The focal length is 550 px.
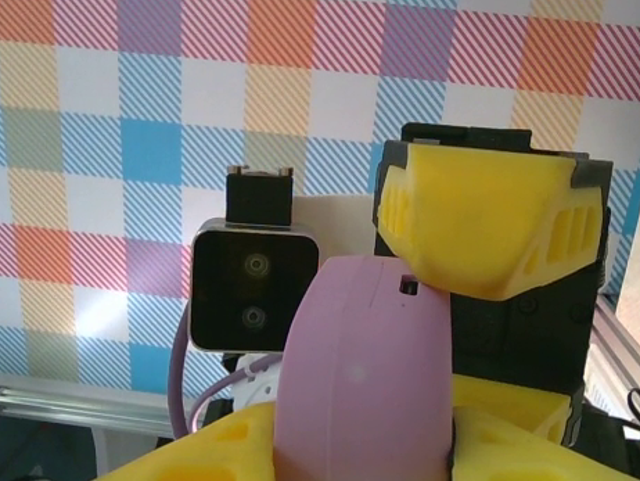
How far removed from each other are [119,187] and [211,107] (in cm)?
18.3

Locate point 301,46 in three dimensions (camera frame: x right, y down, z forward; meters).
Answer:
(-0.023, -0.249, 0.698)

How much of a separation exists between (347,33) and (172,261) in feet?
1.341

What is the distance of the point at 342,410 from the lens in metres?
0.078

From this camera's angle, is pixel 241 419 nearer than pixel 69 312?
Yes

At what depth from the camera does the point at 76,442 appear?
2478 mm

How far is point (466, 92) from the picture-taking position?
68.3cm

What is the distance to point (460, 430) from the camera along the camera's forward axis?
82 mm

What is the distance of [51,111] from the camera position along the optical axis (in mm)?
779

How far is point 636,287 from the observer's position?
624 millimetres

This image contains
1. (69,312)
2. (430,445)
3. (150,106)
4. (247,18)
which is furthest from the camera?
(69,312)

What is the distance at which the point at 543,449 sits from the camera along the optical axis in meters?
0.072

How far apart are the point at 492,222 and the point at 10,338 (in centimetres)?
98.8

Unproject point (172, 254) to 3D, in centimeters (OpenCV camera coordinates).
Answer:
(-21.6, 2.0, 81.6)

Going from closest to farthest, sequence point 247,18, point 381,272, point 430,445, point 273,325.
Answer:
point 430,445 < point 381,272 < point 273,325 < point 247,18

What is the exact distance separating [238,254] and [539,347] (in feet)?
0.321

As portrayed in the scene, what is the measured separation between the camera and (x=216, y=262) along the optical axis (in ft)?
0.579

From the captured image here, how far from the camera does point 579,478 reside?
6.7 centimetres

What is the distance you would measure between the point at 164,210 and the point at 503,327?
694 mm

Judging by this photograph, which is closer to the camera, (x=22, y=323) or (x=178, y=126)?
(x=178, y=126)

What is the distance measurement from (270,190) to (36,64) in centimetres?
72.1

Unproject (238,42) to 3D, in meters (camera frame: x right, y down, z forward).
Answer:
(-0.104, -0.257, 0.708)

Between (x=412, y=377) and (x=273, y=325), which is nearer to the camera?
(x=412, y=377)
